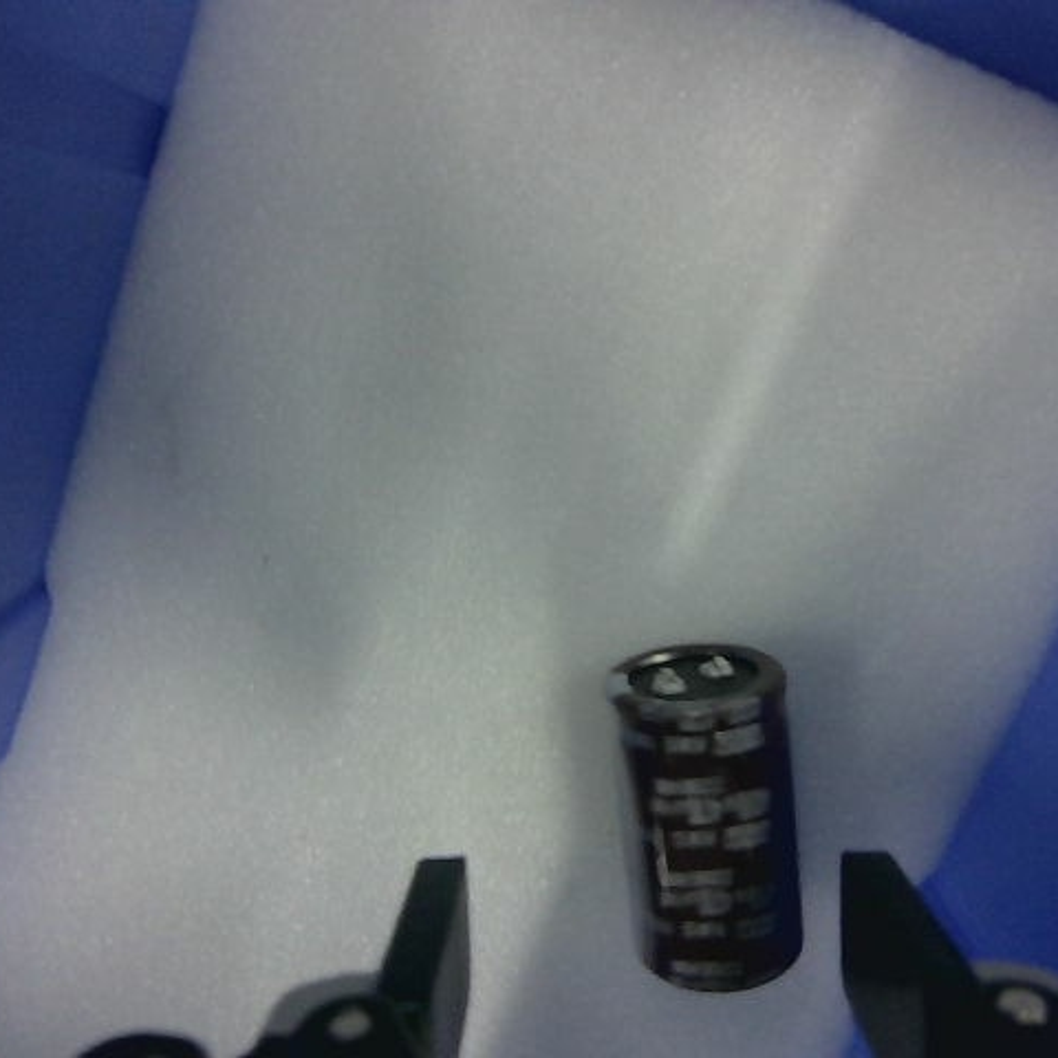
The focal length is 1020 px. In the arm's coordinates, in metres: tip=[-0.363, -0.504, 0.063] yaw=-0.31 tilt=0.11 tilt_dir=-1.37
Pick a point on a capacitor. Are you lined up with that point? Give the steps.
Capacitor: pixel (710, 821)
Where the gripper would land: (622, 773)
Error right in the image ~ 0.016 m
Error up in the image ~ -0.007 m
Image right, in the arm's axes = (cos(yaw), sin(yaw)) = (cos(-0.31), sin(-0.31)) = (0.952, -0.305)
Image up, in the arm's axes = (-sin(yaw), cos(yaw)) = (0.305, 0.952)
Move = error right * image right + error up * image up = 0.016 * (0.952, -0.305) + (-0.007) * (0.305, 0.952) = (0.013, -0.012) m
Target = tip + move = (-0.363, -0.504) + (0.013, -0.012) = (-0.350, -0.516) m
Length of the move = sqrt(0.013**2 + (-0.012)**2) = 0.018 m
Lined up (within 0.02 m)? 0.018 < 0.02, so yes
